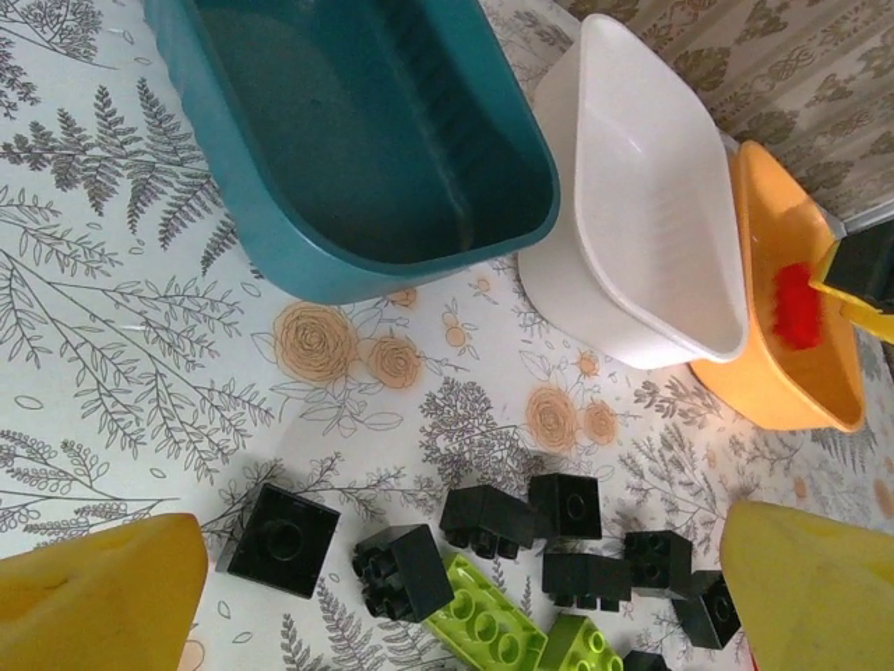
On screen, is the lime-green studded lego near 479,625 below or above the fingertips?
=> below
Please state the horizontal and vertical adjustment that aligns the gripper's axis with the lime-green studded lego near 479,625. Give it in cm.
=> right: 1.0, down: 14.9
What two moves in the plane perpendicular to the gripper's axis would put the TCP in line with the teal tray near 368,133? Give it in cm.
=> left: 5.0, up: 4.1
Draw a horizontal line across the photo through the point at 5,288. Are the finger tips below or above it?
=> below
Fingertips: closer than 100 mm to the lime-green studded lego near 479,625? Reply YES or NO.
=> NO
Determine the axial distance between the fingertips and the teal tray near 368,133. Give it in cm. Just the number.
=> 25.2
